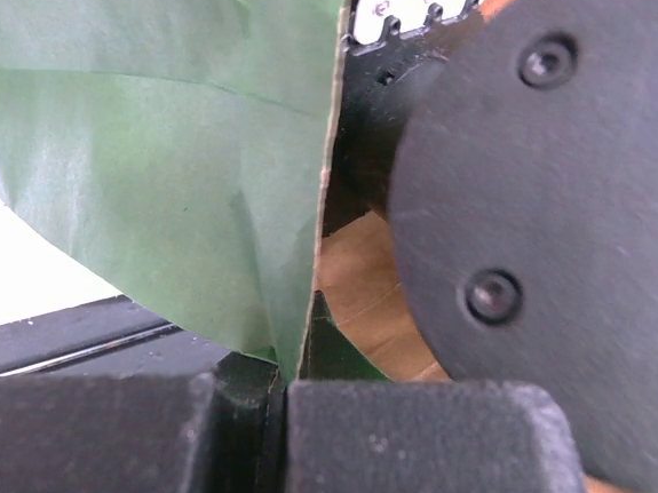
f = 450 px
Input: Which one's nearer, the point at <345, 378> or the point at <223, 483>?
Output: Looking at the point at <345, 378> and the point at <223, 483>, the camera sits closer to the point at <223, 483>.
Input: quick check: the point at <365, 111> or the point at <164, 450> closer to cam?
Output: Looking at the point at <365, 111> and the point at <164, 450>, what sits nearer the lens is the point at <164, 450>.
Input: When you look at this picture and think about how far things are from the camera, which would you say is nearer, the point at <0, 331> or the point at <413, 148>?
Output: Of the point at <0, 331> and the point at <413, 148>, the shallower in depth is the point at <413, 148>.
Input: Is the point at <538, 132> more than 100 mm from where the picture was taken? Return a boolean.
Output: false
